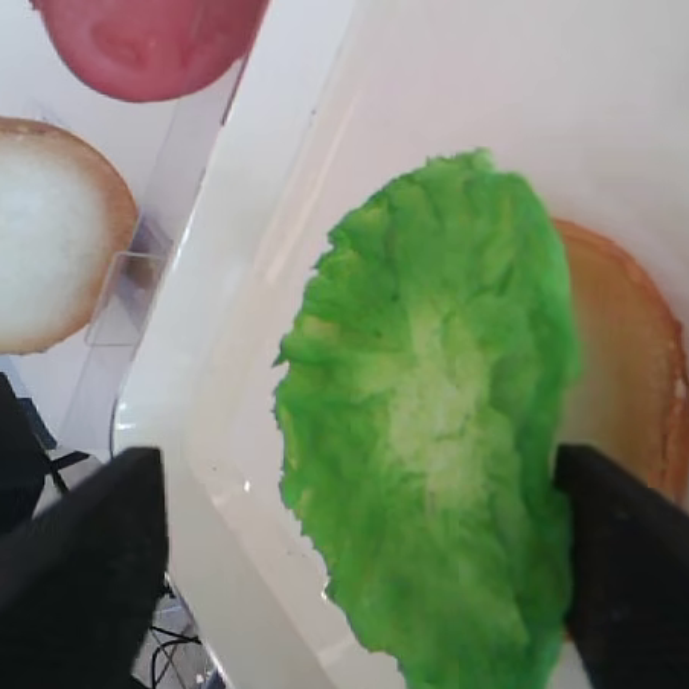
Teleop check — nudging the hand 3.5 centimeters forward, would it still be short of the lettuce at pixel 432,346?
No.
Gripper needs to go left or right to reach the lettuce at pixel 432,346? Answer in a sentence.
To reach the lettuce at pixel 432,346, the hand has to go right.
